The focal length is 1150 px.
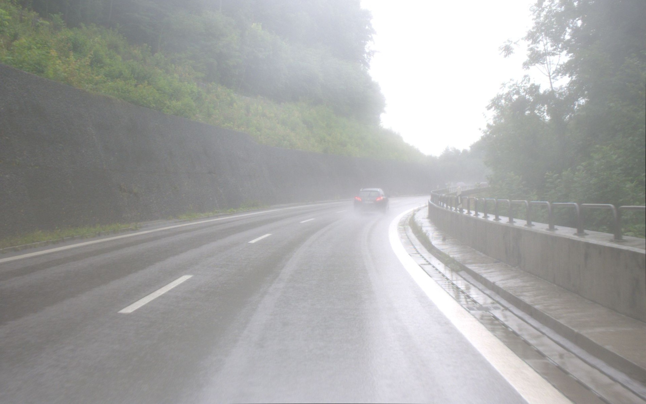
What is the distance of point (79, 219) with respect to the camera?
3408 centimetres

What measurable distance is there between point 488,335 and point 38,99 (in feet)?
83.0

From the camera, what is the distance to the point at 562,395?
8532 mm

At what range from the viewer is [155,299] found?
15560 millimetres

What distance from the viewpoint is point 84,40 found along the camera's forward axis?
67239 mm

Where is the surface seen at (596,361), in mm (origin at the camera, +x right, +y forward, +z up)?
(2333, 9766, -1372)

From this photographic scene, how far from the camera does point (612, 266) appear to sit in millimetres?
12924

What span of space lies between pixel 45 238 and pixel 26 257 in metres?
4.66

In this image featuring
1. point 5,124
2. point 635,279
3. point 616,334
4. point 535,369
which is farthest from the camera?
point 5,124

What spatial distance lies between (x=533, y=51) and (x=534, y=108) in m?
2.16

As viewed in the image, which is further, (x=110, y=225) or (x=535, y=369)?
(x=110, y=225)

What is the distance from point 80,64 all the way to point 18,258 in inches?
1037

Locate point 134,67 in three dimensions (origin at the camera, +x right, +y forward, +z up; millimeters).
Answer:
(-10789, 66776, 7490)

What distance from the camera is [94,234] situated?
32.4m

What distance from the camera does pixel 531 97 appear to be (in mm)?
43232

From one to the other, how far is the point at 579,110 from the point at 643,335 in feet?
104

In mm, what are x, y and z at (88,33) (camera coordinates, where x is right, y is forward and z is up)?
(-13637, 67642, 9598)

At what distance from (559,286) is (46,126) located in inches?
859

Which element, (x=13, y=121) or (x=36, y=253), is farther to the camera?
(x=13, y=121)

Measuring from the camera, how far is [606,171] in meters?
34.5

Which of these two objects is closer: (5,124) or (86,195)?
(5,124)

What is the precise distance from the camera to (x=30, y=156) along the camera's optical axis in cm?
3148

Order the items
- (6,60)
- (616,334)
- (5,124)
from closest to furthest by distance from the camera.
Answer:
(616,334) < (5,124) < (6,60)
